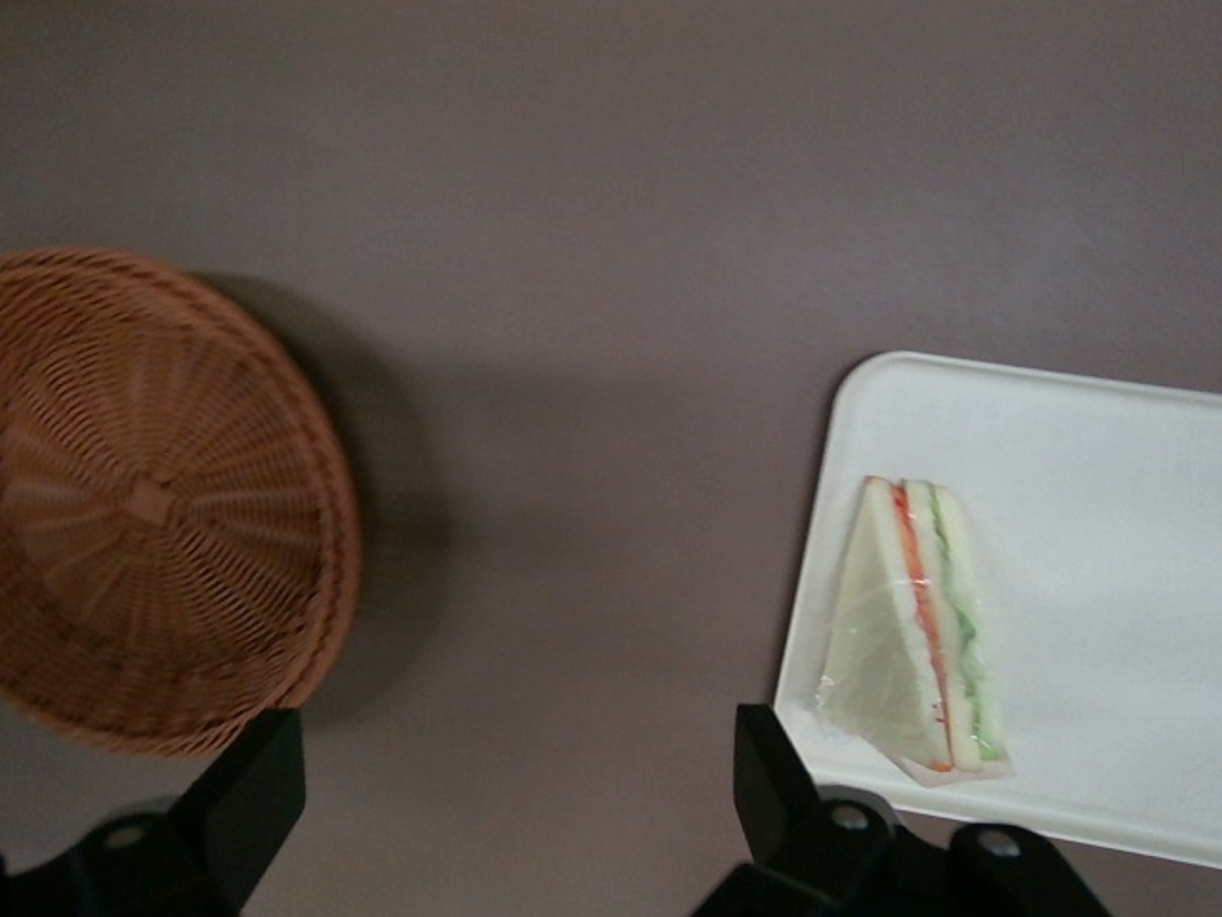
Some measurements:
Question: Say someone nudges the basket at (180, 533) straight away from the middle of the picture. Would it slide left or right?
1) right
2) left
Answer: 2) left

Question: Rotating the image by a full turn, which half holds the sandwich, right or left?
1) right
2) left
Answer: 1) right

Question: Cutting the print down the middle and keeping only the left piece, would you still have most of the basket at (180, 533)?
1) no
2) yes
Answer: 2) yes

